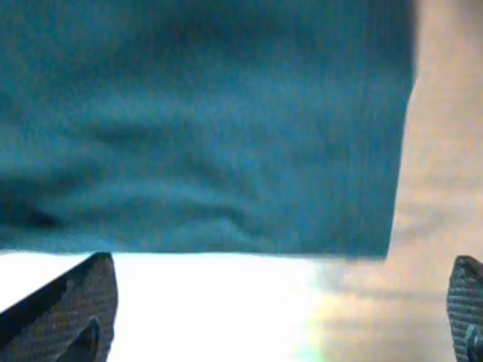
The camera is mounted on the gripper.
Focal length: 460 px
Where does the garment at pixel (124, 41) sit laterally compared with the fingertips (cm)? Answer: 4.5 cm left, approximately.
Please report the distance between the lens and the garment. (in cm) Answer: 12.9 cm or so.
